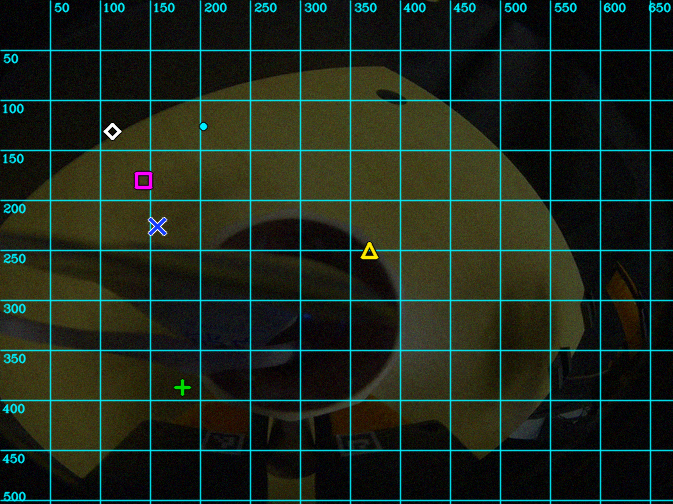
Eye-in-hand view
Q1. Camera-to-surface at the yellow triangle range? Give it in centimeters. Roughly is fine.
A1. 9

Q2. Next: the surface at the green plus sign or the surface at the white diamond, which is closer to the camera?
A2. surface at the green plus sign

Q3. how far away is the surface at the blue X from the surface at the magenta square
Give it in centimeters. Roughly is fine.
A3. 8

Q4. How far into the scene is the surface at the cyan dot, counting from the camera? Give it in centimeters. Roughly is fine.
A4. 25

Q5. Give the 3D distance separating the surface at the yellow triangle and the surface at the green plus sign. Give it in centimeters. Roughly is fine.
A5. 21

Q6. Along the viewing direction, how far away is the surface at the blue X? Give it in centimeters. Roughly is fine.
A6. 20

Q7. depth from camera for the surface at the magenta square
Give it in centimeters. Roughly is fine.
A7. 21

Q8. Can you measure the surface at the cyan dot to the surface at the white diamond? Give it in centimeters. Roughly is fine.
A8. 14

